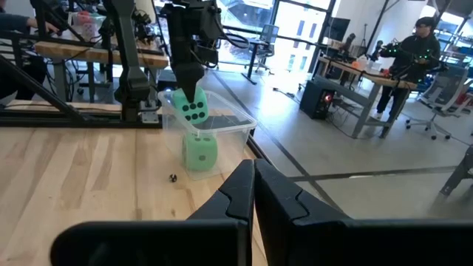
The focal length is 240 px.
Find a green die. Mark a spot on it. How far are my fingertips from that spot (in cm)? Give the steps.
Where the fingertips would meet: pixel (258, 171), depth ≈ 10.9 cm
Green die: pixel (193, 110), depth ≈ 61.7 cm
Forward = object depth - fingertip depth = 61.7 - 10.9 = 50.8 cm
Right of the fingertips ≈ -11.9 cm
Down from the fingertips ≈ -6.9 cm
Straight-line distance = √(forward² + right² + down²) = √(50.8² + (-11.9)² + (-6.9)²) = 52.6 cm
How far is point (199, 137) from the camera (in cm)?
52.0
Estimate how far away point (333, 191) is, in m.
2.10
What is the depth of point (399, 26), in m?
3.66
